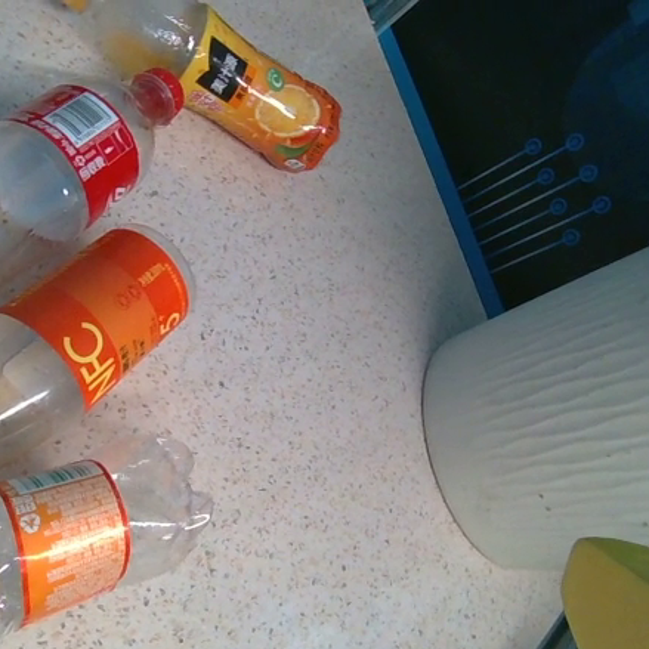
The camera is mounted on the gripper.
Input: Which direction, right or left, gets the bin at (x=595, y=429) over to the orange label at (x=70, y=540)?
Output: left
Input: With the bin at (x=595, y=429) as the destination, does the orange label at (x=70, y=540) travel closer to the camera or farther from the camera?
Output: farther
